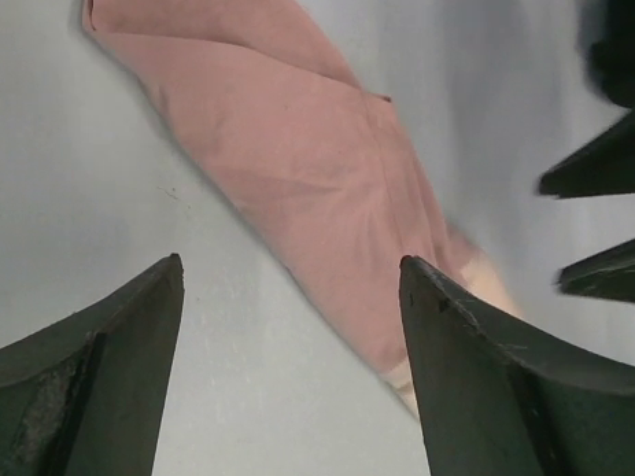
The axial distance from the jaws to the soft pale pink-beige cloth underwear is 0.096 m.
